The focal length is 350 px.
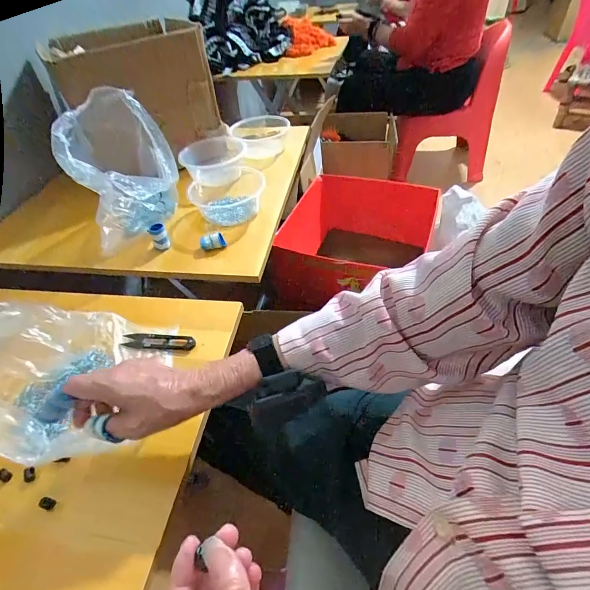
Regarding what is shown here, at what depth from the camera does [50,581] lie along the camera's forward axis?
0.30 metres

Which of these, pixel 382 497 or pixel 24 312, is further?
pixel 24 312

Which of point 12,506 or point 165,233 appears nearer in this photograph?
point 12,506

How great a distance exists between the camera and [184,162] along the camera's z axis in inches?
28.67

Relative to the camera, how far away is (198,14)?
1353 mm

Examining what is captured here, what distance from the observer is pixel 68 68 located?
62.3 centimetres

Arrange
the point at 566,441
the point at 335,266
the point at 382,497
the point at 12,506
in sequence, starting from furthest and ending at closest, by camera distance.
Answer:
the point at 335,266 > the point at 12,506 > the point at 382,497 > the point at 566,441

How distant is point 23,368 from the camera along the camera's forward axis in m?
0.40

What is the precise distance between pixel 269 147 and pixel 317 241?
1.182 ft

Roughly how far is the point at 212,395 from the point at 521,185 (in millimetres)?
2214

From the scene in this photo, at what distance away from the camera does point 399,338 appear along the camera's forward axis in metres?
0.30

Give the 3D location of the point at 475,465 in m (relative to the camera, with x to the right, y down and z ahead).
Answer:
(0.118, 0.111, 0.229)

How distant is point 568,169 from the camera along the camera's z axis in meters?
0.20

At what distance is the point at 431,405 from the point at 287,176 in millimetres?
749

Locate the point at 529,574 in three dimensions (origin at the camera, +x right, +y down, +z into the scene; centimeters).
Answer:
(12.0, 14.3, 18.0)

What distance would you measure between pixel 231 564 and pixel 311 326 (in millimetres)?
185

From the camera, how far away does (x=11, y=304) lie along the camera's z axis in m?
0.46

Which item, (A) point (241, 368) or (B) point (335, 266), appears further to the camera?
(B) point (335, 266)

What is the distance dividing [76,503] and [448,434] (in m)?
0.36

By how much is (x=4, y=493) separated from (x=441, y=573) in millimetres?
408

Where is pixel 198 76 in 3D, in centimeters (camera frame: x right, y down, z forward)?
(-19.3, -43.8, 70.6)

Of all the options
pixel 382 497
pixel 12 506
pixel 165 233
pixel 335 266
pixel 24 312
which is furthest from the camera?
pixel 335 266

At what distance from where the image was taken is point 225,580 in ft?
0.69
